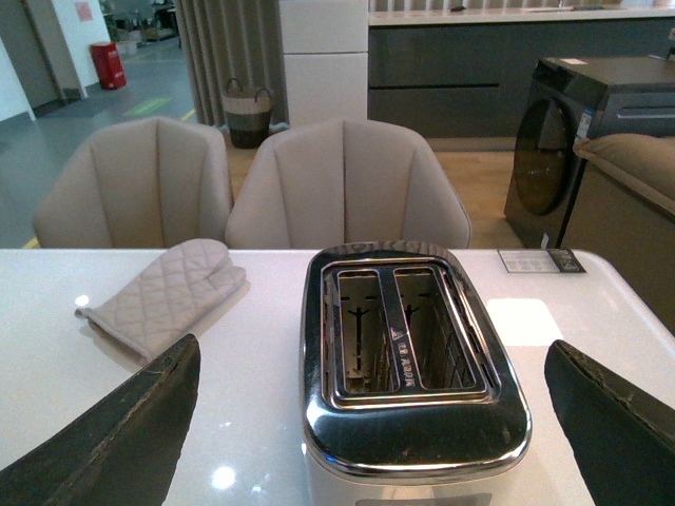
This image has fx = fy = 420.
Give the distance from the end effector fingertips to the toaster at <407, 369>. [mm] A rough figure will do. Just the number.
215
